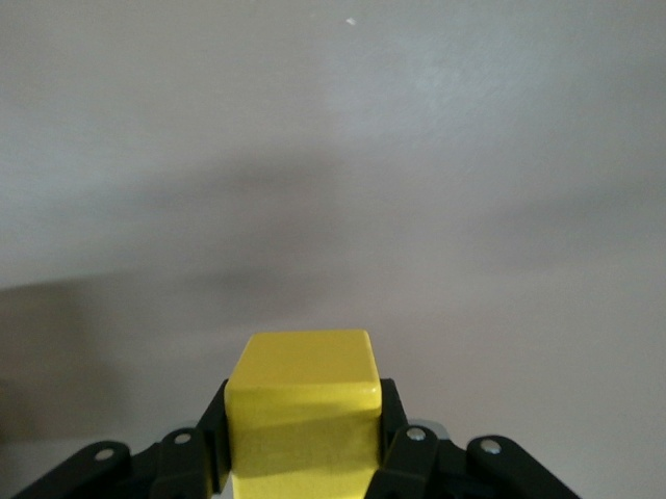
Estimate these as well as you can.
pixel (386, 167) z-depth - 336 millimeters
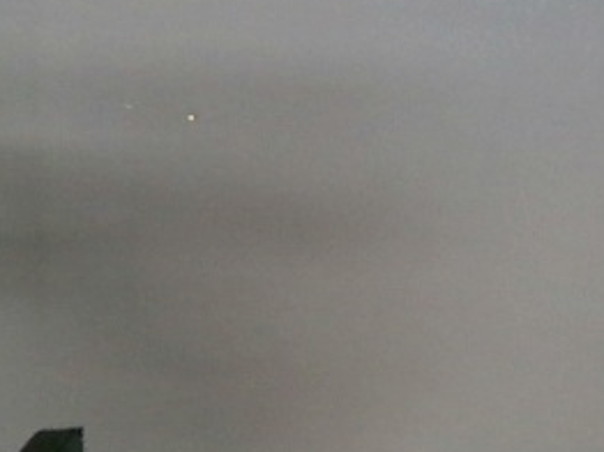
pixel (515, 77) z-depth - 599 millimeters
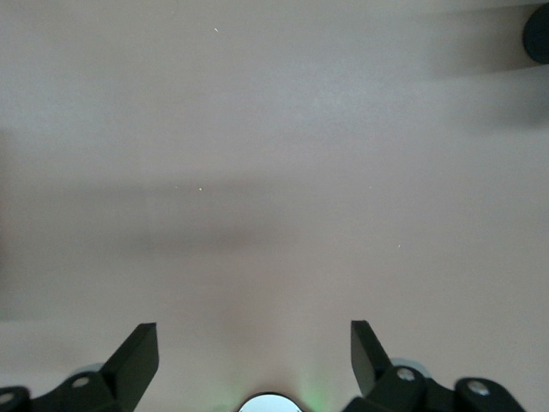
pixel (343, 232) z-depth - 628 millimeters
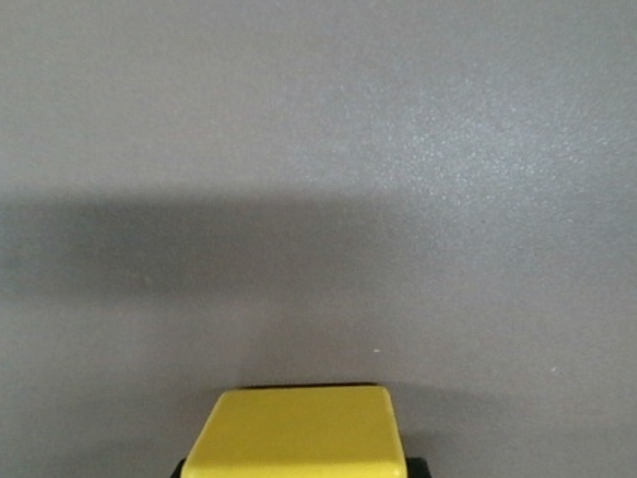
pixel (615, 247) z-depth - 163 millimeters
